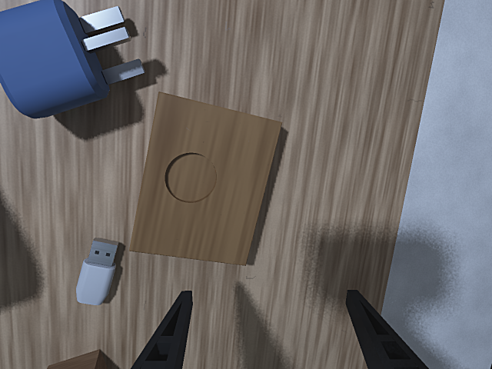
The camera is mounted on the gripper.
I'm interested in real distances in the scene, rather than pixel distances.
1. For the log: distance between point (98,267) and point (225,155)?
8 cm
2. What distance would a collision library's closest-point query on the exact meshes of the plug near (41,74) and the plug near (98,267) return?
6 cm
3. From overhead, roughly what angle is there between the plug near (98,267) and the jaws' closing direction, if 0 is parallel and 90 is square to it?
71°
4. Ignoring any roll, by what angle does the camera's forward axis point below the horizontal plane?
71°
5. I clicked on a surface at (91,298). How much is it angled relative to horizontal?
9°
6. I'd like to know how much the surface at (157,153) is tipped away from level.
0°
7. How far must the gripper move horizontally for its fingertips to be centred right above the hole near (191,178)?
4 cm
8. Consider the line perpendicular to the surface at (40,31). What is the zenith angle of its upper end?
0°
